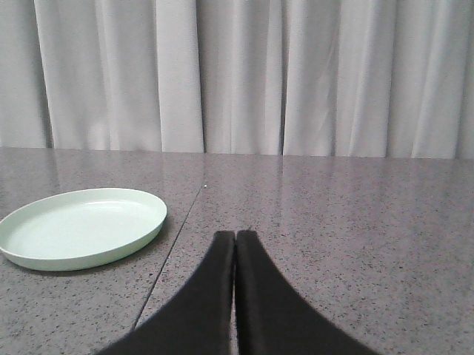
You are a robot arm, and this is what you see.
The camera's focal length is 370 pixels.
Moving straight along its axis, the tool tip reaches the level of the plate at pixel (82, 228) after 0.292 m.
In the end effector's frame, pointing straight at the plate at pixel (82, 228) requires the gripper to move down.
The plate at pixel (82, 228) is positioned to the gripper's left.
